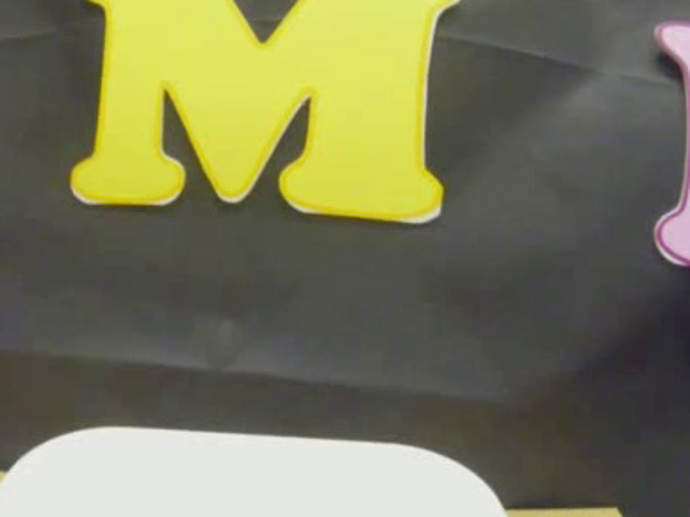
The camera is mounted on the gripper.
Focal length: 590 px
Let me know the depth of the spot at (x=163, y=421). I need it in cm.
54.2 centimeters

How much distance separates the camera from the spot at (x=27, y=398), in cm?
53.0 centimeters

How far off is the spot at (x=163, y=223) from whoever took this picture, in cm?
50.4 centimeters

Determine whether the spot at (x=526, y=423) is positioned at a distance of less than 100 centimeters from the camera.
yes

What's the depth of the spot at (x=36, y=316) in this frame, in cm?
51.5 centimeters

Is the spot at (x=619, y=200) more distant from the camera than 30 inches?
no

